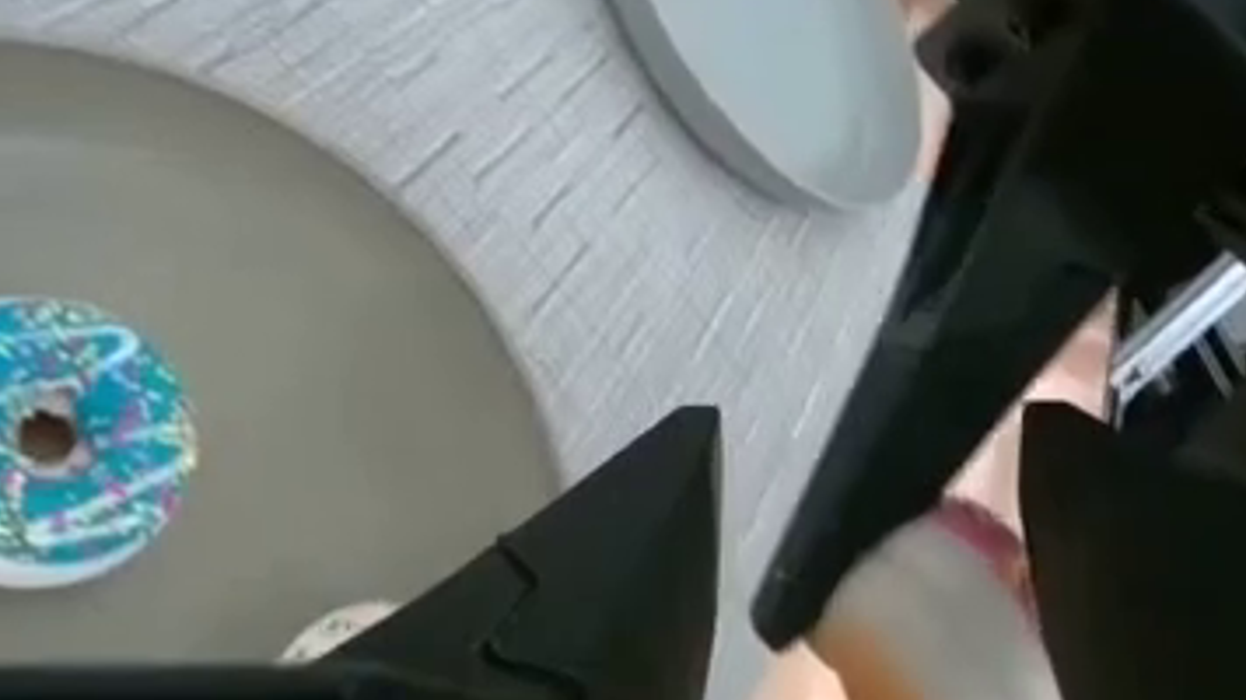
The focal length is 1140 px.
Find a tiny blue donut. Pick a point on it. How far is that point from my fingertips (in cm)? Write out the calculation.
Where the fingertips would meet: at (883, 462), depth: about 11.0 cm
Tiny blue donut: at (26, 421), depth: about 18.6 cm
Forward = object depth - fingertip depth = 18.6 - 11.0 = 7.6 cm
Right of the fingertips: about -13.5 cm
Down from the fingertips: about 0.7 cm
Total distance = sqrt(forward^2 + right^2 + down^2) = sqrt(7.6^2 + (-13.5)^2 + 0.7^2) = 15.5 cm
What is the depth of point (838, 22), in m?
0.523
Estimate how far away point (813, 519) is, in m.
0.125
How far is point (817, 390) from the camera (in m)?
0.415
